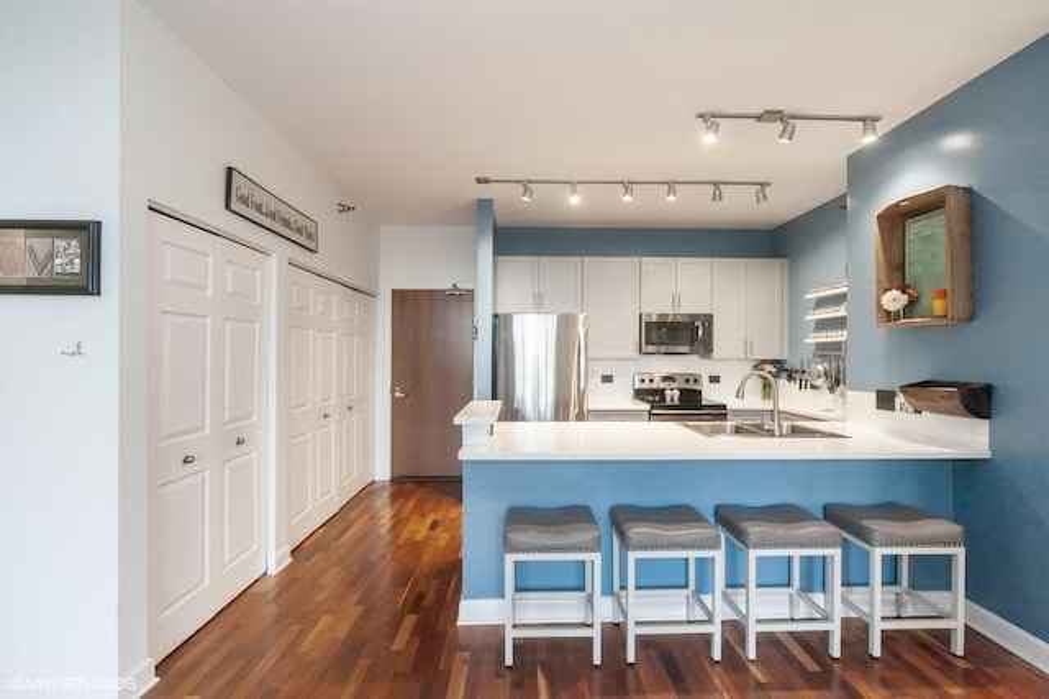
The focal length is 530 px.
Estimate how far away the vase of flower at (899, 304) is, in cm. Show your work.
Edge pixels: (907, 284), (887, 313)
Physical span ~ 18.5 cm
Span in pixels = sqrt((907 - 887)**2 + (313 - 284)**2) = 35 px
Depth = focal length * physical span / span in pixels = 530 * 18.5 / 35 = 280.1 cm
